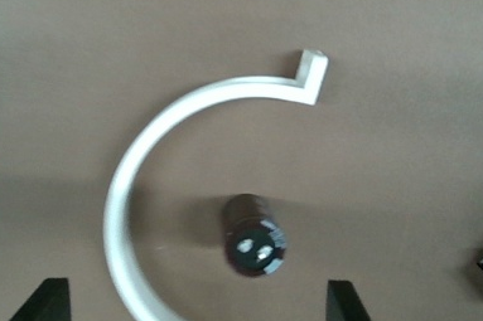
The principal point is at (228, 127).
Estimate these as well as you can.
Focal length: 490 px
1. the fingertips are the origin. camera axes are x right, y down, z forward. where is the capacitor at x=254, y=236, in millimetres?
(22, -11, 65)
